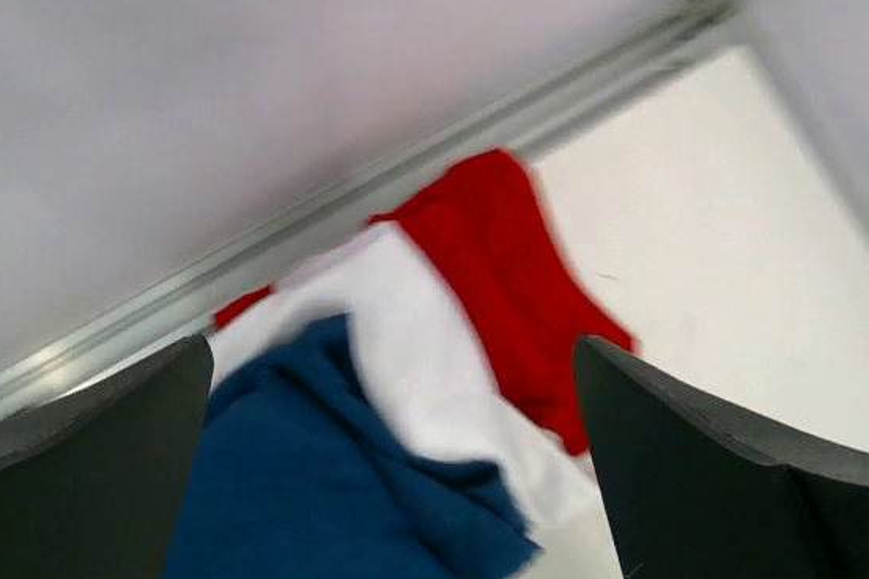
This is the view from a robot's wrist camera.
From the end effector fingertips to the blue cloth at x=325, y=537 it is 24.0 centimeters.
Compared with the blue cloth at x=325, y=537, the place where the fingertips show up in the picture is higher.
